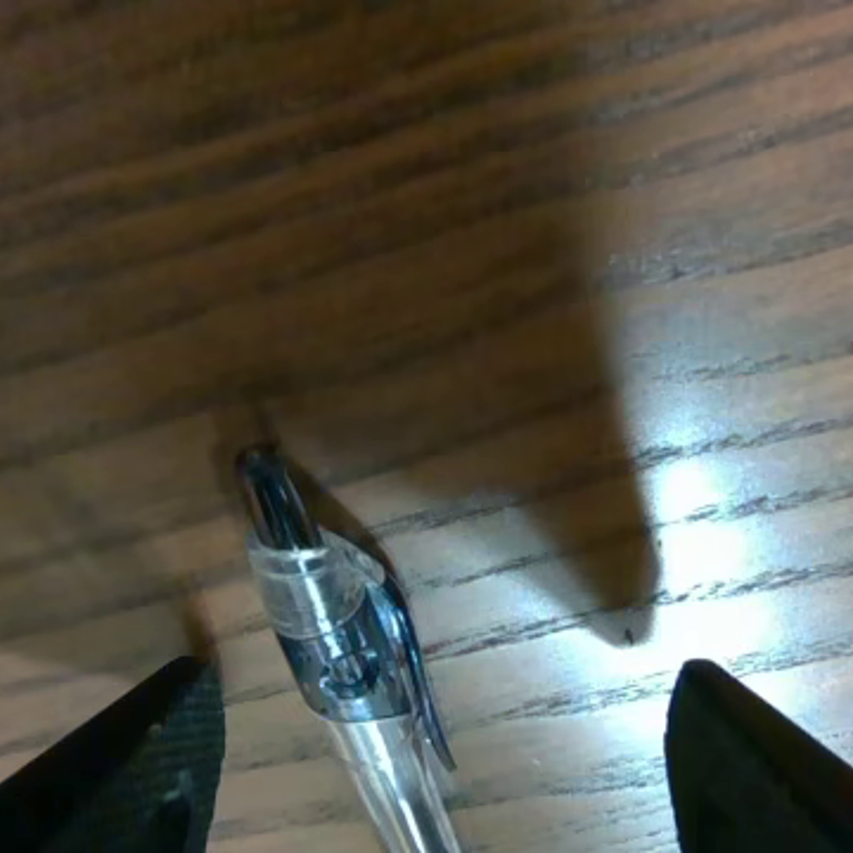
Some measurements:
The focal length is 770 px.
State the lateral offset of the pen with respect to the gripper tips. left 0.4 in
